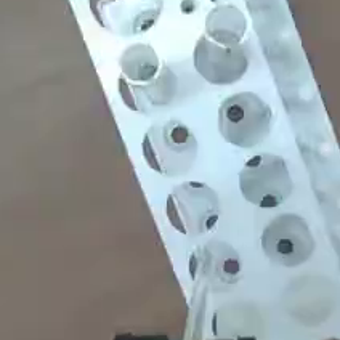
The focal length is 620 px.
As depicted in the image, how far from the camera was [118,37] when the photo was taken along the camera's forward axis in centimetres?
26.5

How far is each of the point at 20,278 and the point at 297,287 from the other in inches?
7.23

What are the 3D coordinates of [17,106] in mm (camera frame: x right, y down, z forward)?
(-88, -37, 371)

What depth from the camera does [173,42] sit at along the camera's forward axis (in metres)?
0.263

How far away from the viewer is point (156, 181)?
0.882ft

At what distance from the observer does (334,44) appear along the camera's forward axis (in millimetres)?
353

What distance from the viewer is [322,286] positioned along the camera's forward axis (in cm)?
27.1

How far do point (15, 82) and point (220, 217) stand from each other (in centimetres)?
16.6

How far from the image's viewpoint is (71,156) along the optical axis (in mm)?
371

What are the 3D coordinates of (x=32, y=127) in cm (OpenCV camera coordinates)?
(-7.9, -2.5, 37.1)

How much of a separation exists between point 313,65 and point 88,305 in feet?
0.644

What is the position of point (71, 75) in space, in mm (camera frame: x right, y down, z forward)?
(-56, -54, 367)

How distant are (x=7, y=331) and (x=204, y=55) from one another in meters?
0.222

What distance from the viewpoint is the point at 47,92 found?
0.369 metres

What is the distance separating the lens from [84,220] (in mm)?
375

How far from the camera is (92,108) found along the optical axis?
36.8cm

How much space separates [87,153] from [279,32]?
131 mm

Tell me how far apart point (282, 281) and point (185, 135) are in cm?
7.7
